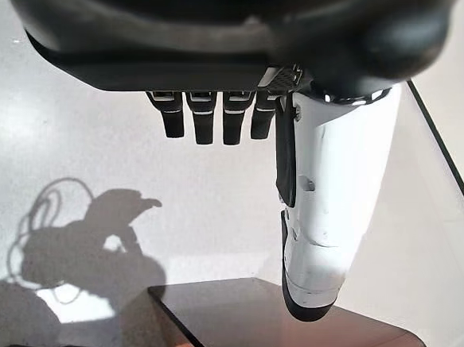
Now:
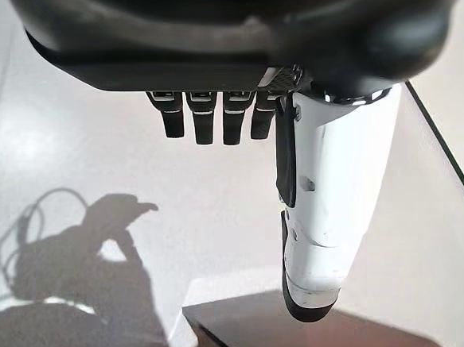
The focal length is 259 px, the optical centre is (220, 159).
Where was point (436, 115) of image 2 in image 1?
[432, 117]
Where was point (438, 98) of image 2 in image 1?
[436, 100]
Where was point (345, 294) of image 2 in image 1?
hidden
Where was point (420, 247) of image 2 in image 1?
[407, 249]
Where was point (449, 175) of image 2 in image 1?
[442, 179]
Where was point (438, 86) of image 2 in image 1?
[436, 87]
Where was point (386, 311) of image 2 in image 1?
[366, 314]
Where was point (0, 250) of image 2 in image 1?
out of view
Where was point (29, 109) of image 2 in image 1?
out of view
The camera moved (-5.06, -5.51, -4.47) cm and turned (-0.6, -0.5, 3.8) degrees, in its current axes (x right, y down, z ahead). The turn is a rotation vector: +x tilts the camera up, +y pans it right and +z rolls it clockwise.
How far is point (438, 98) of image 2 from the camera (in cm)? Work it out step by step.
In image 1: (436, 100)
Lens distortion: small
Corrected for the turn = (436, 100) rotated by (0.6, 0.5, -3.8) degrees = (436, 82)
Parallax in y = 82 - 98 = -16 px
Pixels from centre = 82 - 159 = -77 px
Depth = (focal length * move down - pixels from centre * move ahead) / parallax = (259 * (-5.51) - (-77) * (-4.47)) / (-16) = (-1427.09 - 344.19) / (-16) = -1771.28 / (-16) = 110.7 cm
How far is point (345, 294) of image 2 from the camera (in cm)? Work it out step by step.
In image 1: hidden, so can't triangulate
Estimated depth: about 71.2 cm
